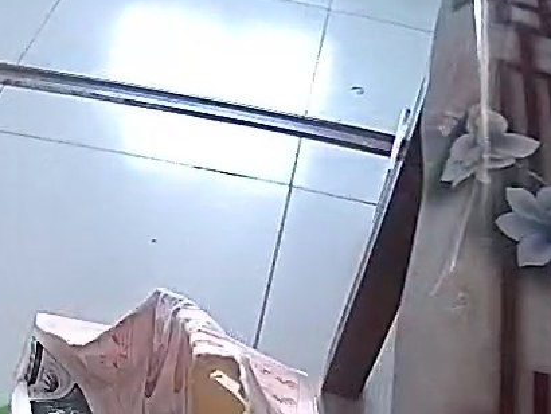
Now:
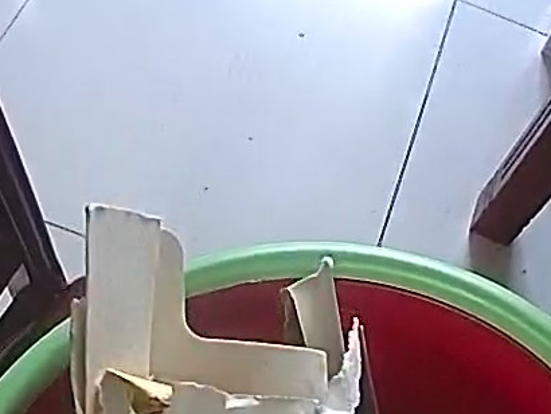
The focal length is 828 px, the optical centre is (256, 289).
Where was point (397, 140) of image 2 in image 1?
[247, 321]
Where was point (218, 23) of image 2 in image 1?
[81, 238]
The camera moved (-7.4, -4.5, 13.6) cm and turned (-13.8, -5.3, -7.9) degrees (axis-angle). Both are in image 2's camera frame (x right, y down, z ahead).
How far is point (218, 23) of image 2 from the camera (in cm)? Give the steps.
Match in image 1: (81, 238)
Lens distortion: too large to triangulate
Estimated depth: about 114.1 cm
